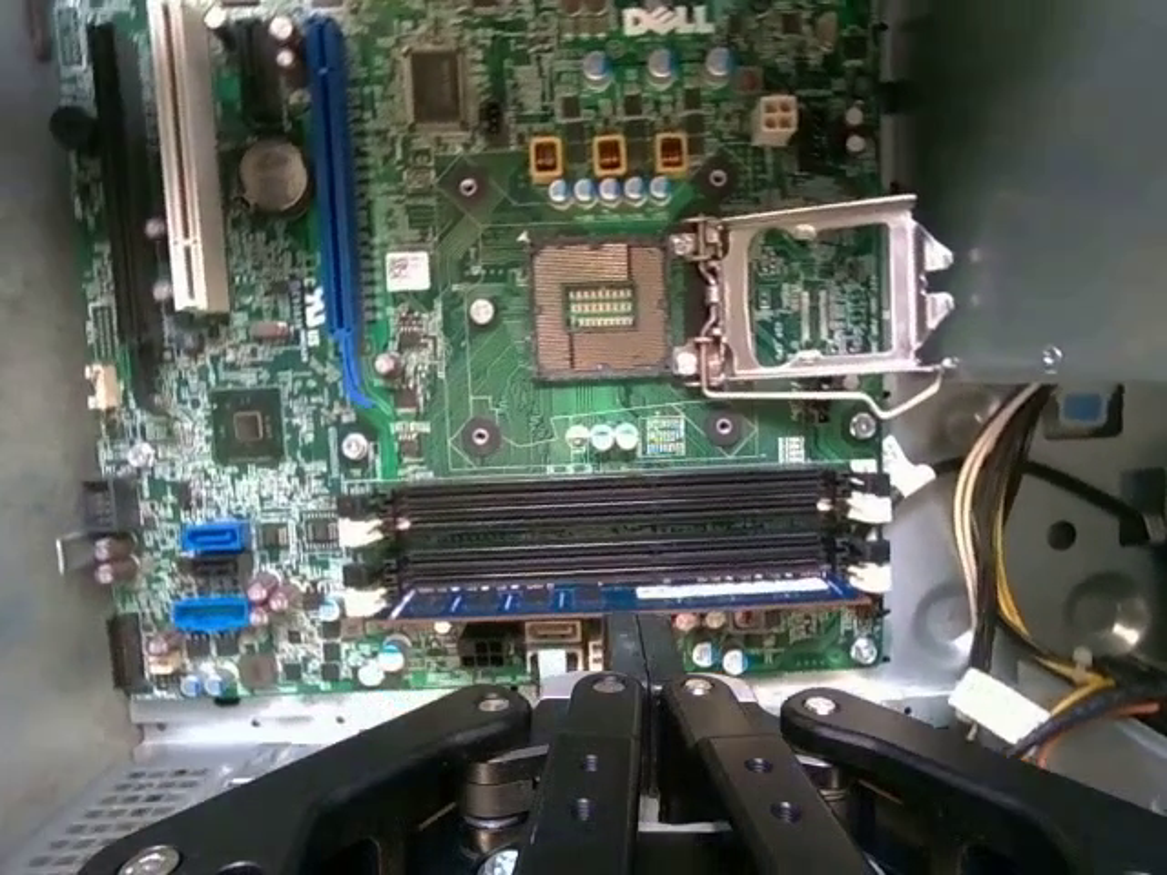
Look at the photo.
Of the left or right border of the picture, which does the small white connector at <775, 113> sit away from?
Answer: Left.
Would the small white connector at <775, 113> be cut away before the middle if you cropped the photo bit by bit from its left side?
Answer: No.
